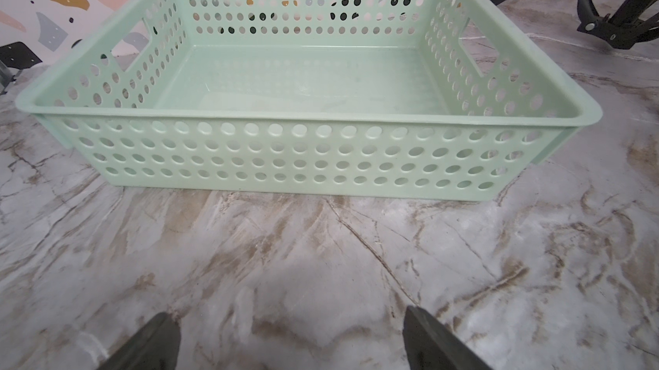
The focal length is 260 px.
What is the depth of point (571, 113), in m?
0.142
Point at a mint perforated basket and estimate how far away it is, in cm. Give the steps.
Pixel: (286, 158)
Endpoints: (48, 68), (585, 90)
Span in the image = sqrt((585 - 48)^2 + (90 - 68)^2) = 537 px
True span ≈ 33.2 cm
Depth = focal length * true span / span in the image = 260 * 33.2 / 537 = 16.1 cm
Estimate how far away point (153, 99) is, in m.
0.271
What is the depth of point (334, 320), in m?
0.154
